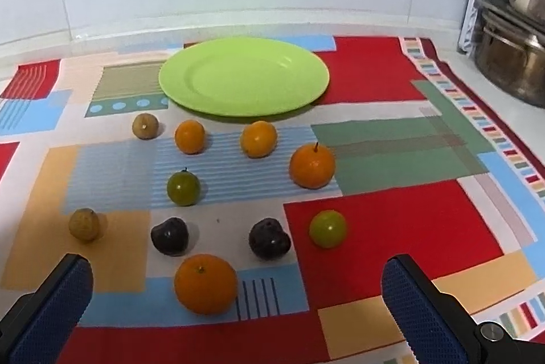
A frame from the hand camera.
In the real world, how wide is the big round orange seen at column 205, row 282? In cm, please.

4.0

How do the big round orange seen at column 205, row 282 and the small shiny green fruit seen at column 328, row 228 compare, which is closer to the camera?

big round orange

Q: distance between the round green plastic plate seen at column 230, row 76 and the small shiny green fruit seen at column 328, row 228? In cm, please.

27.5

